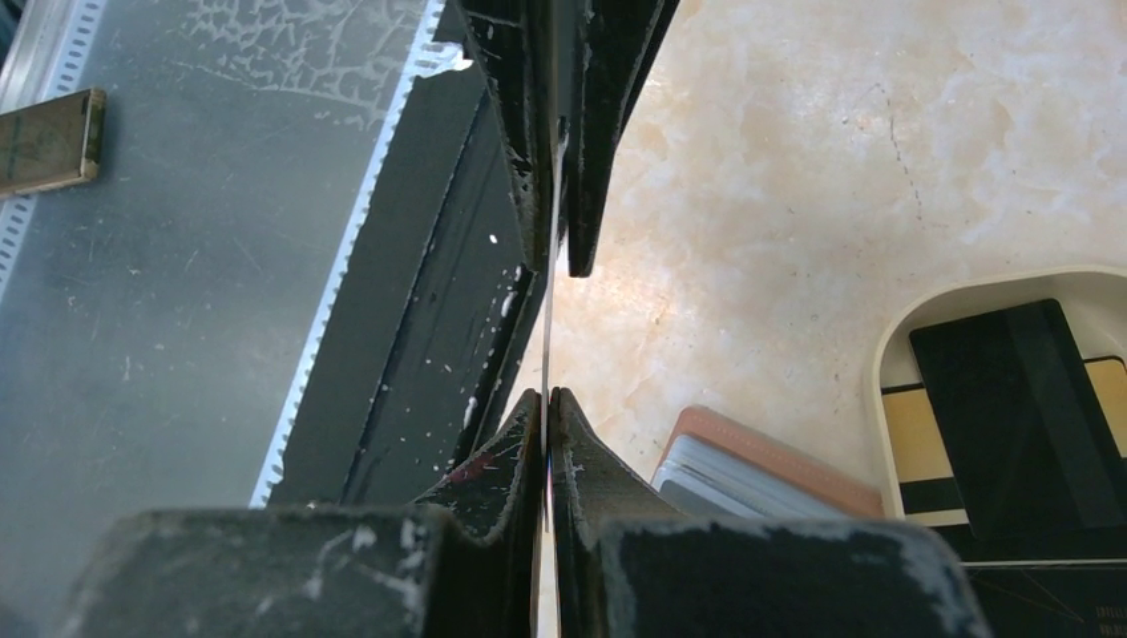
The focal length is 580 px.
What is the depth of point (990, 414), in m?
0.22
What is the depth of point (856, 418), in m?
0.25
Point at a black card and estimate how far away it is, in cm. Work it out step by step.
Pixel: (1020, 415)
Endpoints: (987, 314), (1058, 530)
Size in pixels = √((1058 − 987)² + (530 − 314)²) = 227 px
Physical size ≈ 8.4 cm
Distance from the camera = focal length × physical size / size in pixels = 580 × 8.4 / 227 = 21.5 cm
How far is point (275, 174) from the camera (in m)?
0.39
